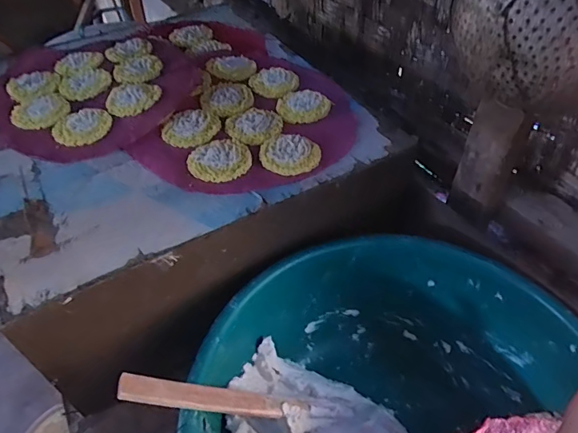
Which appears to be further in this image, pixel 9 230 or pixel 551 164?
pixel 551 164

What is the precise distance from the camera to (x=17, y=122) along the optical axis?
24.75 inches

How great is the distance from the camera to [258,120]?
0.630m

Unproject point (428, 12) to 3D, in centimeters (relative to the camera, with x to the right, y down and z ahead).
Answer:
(22.9, -33.5, 73.3)

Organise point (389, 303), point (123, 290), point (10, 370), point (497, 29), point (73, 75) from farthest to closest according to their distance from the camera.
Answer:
point (10, 370) → point (73, 75) → point (389, 303) → point (123, 290) → point (497, 29)

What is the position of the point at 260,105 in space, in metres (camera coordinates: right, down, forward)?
(-0.042, -0.163, 0.655)

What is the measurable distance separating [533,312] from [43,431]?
1.118 meters

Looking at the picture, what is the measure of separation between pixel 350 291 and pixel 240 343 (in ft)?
0.587

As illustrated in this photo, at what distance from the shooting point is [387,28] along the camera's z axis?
838 mm

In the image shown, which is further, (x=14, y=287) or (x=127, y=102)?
(x=127, y=102)

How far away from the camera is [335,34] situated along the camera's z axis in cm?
96.7

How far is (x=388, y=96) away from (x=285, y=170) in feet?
1.385

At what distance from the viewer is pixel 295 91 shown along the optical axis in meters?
0.681

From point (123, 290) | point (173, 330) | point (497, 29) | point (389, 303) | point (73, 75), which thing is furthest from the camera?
point (73, 75)

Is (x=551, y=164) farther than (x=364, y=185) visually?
Yes

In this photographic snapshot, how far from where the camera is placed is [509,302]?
0.543m

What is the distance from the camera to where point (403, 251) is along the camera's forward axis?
57.9 centimetres

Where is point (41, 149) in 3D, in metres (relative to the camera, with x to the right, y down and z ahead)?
(-0.333, -0.090, 0.597)

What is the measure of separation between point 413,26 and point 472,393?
593mm

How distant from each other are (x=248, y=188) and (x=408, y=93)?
46.4cm

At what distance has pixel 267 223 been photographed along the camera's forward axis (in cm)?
53.3

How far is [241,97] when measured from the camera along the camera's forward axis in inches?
26.25

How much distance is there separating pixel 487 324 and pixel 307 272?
0.244m
